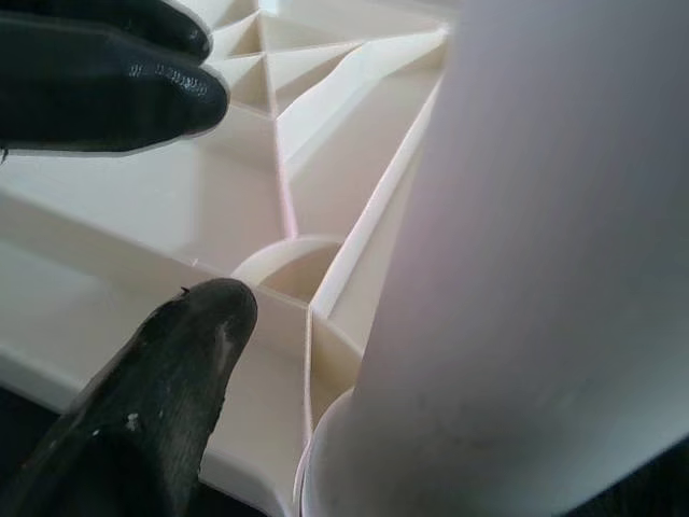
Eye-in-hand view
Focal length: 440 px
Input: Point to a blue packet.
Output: I can't answer that: there isn't a blue packet in the photo.
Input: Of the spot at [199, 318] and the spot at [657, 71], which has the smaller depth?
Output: The spot at [657, 71] is the nearer one.
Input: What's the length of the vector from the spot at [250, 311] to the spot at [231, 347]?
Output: The distance is about 1 cm.
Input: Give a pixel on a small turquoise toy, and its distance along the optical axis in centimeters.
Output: The camera can't see the small turquoise toy from here.
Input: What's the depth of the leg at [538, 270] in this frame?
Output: It's roughly 4 cm from the lens.
